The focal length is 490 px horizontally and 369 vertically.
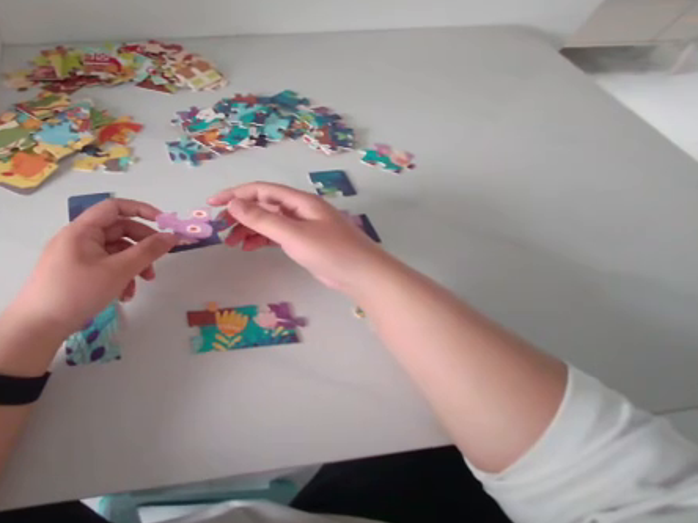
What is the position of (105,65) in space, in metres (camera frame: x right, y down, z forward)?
(-0.310, -0.340, 0.554)

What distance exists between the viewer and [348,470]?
66.1 centimetres

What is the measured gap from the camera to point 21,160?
1.484 feet

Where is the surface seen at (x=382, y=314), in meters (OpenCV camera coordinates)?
(0.020, 0.049, 0.393)

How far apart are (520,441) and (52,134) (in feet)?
1.78

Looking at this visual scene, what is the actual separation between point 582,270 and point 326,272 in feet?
0.94

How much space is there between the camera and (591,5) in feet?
2.79

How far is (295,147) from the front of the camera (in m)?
0.57

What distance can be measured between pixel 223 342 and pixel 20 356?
0.17m

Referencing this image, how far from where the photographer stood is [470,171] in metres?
0.61

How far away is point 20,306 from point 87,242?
0.245ft

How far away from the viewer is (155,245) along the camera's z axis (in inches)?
13.98

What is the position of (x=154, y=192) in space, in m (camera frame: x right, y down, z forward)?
(-0.201, -0.094, 0.486)

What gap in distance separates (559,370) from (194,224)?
283 mm

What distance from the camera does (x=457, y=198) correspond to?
22.78 inches

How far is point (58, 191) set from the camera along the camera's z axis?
0.46m

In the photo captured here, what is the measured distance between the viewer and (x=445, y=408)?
0.40 meters
